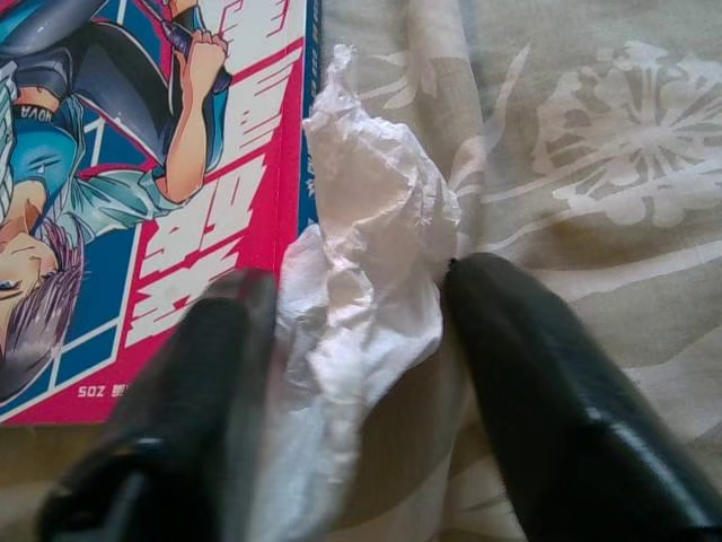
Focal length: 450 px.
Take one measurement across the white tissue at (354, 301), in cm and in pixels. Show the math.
Physical size ≈ 3.8 cm
Edge pixels: (281, 291), (441, 315)
Size in pixels = √((441 − 281)² + (315 − 291)²) = 162 px
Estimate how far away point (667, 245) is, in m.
0.105
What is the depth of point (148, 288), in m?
0.118
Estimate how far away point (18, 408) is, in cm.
11.6
